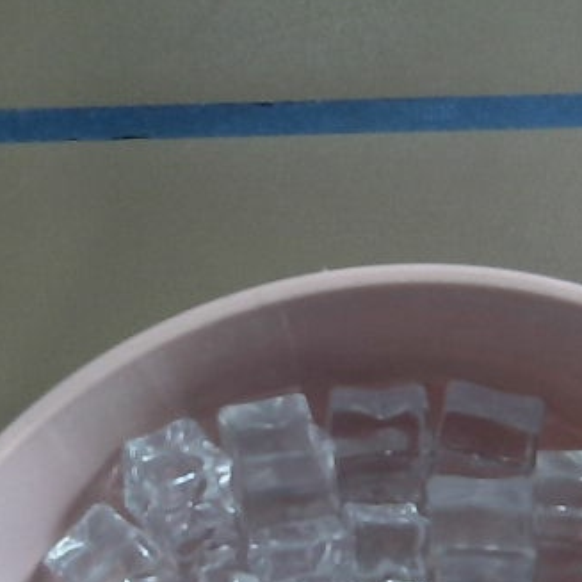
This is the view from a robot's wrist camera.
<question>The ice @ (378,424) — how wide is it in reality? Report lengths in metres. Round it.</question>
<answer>approx. 0.02 m</answer>
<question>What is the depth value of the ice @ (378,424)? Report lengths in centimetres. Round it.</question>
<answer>approx. 19 cm</answer>
